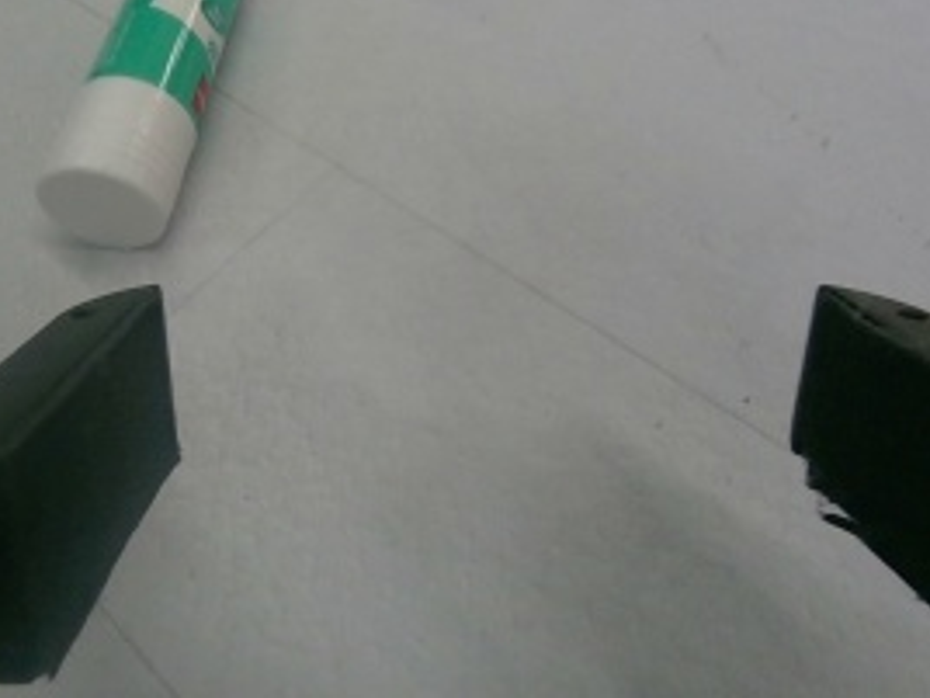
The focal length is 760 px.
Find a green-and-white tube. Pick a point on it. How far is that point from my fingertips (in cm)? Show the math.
Where the fingertips would meet: pixel (474, 324), depth ≈ 11.2 cm
Green-and-white tube: pixel (126, 140), depth ≈ 14.7 cm
Ahead = object depth - fingertip depth = 14.7 - 11.2 = 3.5 cm
Right of the fingertips ≈ -6.5 cm
Down from the fingertips ≈ -3.4 cm
Distance = √(ahead² + right² + down²) = √(3.5² + (-6.5)² + (-3.4)²) = 8.1 cm
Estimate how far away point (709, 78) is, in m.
0.181
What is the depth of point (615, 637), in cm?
11.7
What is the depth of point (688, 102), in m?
0.177
